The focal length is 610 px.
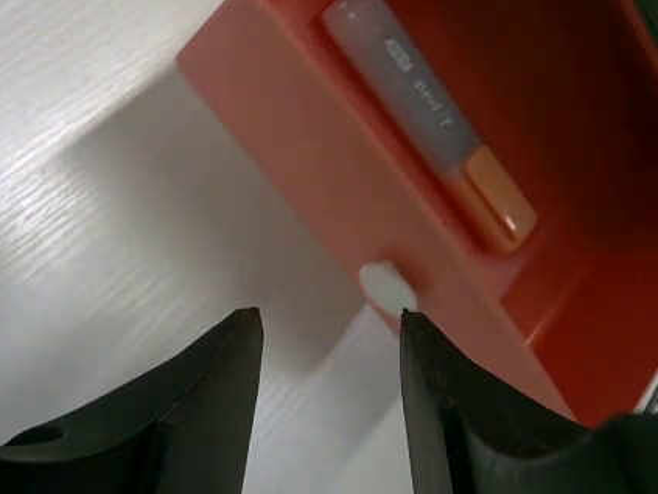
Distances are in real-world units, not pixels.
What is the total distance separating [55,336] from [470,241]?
0.17 metres

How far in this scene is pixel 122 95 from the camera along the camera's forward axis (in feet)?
0.82

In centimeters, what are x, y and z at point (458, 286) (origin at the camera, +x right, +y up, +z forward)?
(3.6, -1.1, 16.6)

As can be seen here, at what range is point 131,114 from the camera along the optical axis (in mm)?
253

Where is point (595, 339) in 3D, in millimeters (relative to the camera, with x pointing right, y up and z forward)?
(108, -37, 242)

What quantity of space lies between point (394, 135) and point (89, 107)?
12.2cm

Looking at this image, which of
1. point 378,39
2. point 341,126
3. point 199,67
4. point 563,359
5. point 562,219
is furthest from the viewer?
point 562,219

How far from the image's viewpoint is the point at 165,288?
258mm

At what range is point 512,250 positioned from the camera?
0.24 meters

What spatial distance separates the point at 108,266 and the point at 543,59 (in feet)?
0.65

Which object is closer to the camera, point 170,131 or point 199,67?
point 199,67

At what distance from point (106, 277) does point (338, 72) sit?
0.400 ft

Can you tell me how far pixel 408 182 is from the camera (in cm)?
14.8

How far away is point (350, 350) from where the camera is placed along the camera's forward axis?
0.995 feet

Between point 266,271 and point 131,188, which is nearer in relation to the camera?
point 131,188

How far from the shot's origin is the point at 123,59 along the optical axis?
0.25m

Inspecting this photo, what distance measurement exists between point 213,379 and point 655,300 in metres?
0.20

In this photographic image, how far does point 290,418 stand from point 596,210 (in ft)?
0.56

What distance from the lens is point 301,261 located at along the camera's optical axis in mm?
291

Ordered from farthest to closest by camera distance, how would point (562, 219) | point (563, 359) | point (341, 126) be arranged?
point (562, 219) > point (563, 359) > point (341, 126)

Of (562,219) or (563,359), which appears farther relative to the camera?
(562,219)

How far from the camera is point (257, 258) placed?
27.9 cm

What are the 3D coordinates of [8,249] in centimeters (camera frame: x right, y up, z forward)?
(-11.8, -0.1, 22.8)
